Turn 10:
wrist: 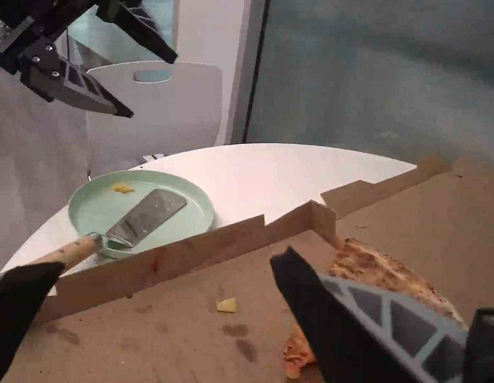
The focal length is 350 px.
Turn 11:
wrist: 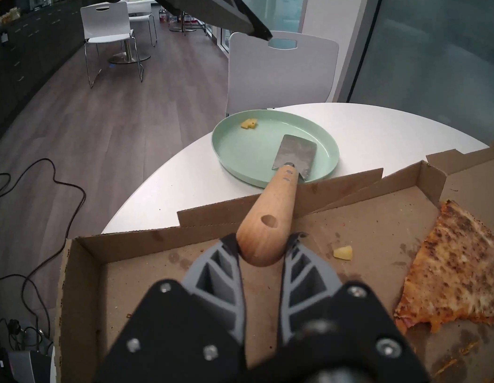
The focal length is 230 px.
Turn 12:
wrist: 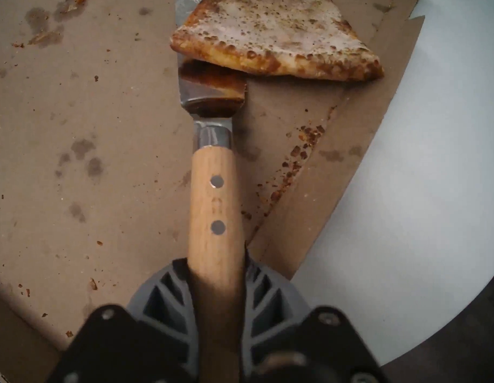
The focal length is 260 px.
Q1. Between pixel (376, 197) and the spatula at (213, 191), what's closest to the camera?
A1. The spatula at (213, 191)

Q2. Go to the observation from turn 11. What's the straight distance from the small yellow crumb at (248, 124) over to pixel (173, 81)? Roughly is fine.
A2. 97 inches

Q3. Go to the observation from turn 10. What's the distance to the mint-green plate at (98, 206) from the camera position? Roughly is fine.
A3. 17 inches

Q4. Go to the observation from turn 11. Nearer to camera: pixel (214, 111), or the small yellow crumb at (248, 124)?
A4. The small yellow crumb at (248, 124)

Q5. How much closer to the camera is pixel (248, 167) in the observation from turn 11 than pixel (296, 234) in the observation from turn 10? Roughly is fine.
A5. 6 inches

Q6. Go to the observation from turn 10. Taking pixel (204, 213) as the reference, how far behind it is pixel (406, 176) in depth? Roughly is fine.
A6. 8 inches

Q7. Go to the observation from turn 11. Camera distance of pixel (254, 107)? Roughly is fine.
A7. 36 inches

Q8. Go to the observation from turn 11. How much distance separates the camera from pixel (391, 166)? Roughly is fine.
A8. 13 inches

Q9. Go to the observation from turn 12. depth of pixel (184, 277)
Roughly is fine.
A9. 4 inches

